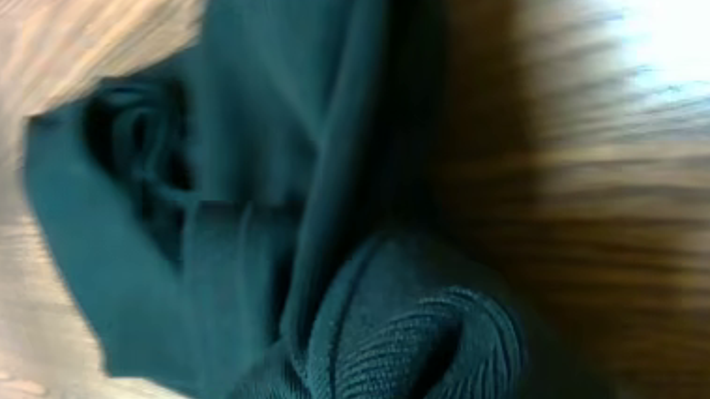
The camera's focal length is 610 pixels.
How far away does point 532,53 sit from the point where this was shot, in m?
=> Somewhere near 0.18 m.
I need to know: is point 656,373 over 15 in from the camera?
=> no
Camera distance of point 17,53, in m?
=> Point 17,53 sits about 0.40 m away.
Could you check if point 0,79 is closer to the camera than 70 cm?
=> yes
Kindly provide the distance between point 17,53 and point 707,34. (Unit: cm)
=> I'd say 40 cm.
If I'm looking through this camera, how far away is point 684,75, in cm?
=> It's about 16 cm away.
